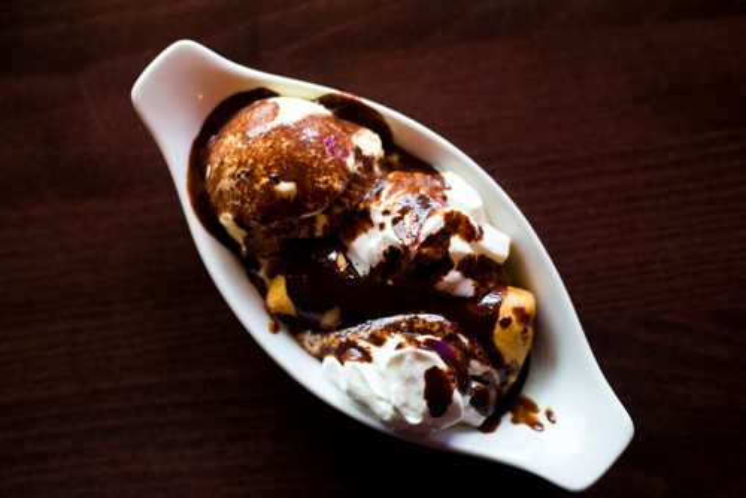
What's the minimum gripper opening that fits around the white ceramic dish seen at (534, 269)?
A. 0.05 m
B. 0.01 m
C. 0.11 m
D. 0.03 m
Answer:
C
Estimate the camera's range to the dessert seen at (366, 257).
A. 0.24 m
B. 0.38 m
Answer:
B
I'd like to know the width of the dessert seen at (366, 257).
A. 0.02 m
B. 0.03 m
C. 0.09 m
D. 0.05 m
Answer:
C
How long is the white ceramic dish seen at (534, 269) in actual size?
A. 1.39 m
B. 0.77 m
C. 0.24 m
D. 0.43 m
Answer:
C
